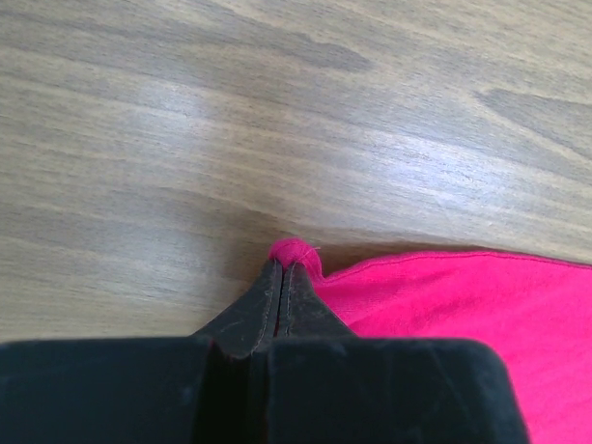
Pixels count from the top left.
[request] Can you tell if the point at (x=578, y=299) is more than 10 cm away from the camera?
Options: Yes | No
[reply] Yes
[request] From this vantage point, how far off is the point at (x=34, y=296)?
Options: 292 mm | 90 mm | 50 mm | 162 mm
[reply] 162 mm
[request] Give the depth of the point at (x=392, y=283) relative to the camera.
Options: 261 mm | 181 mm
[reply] 181 mm
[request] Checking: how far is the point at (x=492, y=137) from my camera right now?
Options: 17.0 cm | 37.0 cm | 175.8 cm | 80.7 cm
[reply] 17.0 cm
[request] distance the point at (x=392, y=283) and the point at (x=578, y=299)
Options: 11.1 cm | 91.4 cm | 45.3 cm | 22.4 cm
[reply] 11.1 cm
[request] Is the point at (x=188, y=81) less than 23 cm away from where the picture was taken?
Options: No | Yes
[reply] Yes
